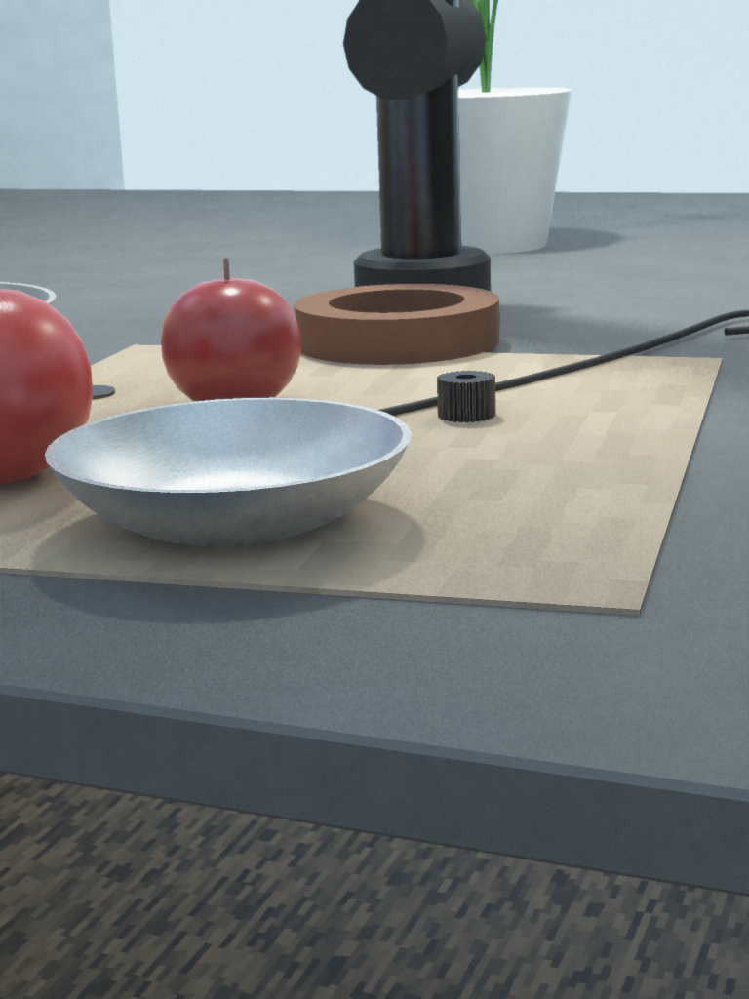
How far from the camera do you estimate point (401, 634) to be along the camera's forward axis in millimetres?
466

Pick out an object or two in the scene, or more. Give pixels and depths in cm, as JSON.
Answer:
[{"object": "bowl", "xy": [229, 460], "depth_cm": 61.3}]

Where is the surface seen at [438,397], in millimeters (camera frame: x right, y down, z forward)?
(29, -46, 706)

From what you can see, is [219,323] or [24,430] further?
[219,323]

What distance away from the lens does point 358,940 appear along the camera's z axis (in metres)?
1.564

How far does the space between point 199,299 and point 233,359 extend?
3.3 centimetres

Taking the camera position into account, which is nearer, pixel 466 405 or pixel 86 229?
pixel 466 405

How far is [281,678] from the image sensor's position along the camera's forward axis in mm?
438

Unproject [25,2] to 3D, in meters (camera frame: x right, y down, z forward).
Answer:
(-1.114, -1.588, 4.996)

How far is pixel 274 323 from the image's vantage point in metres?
0.712

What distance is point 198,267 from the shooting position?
1.194 meters

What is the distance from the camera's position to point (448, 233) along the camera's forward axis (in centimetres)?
95.8

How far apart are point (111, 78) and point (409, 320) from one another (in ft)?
16.449

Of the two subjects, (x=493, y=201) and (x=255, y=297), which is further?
(x=493, y=201)

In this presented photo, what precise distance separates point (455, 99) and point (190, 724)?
2.015ft

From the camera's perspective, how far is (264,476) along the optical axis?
0.606 meters

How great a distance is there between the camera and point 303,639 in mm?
465

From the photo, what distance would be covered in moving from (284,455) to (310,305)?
0.268 metres
